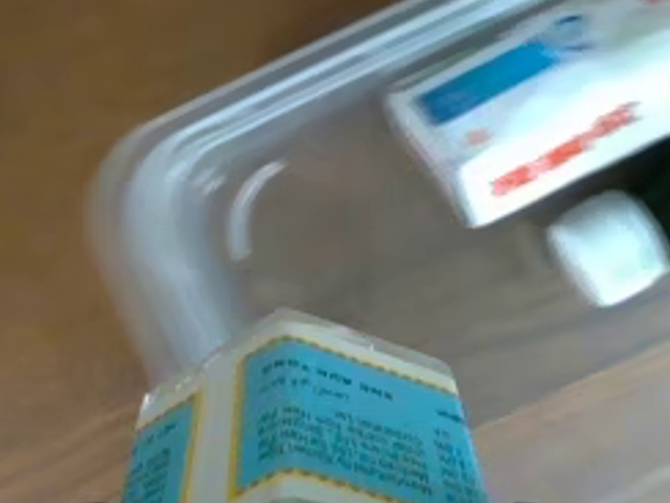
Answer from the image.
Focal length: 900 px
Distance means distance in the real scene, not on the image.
| point-to-point distance point [564, 42]–point [668, 443] | 141 mm |
| measured depth of point [512, 322] | 286 mm |
| measured depth of point [1, 42] | 269 mm |
